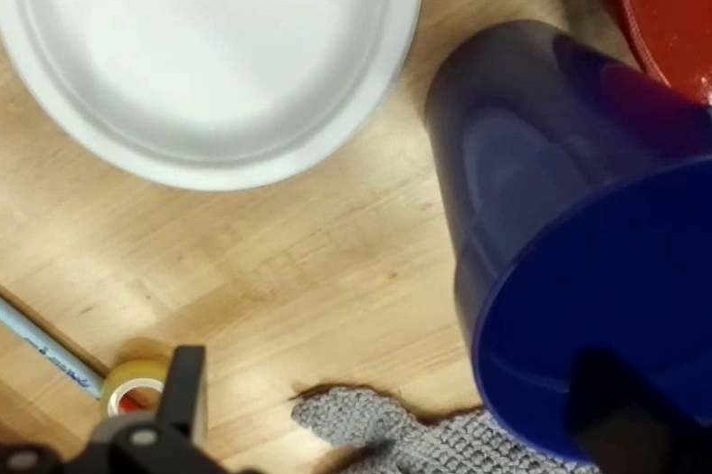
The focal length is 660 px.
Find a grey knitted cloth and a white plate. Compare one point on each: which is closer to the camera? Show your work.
Grey knitted cloth: at (450, 472), depth ≈ 37.9 cm
White plate: at (213, 74), depth ≈ 26.0 cm
Comparison: 26.0 < 37.9
Closer: white plate
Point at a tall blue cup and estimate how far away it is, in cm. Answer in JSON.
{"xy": [647, 214], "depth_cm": 18.7}
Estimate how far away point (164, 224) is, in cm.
31.1
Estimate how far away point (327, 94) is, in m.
0.255
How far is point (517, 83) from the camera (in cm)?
19.7
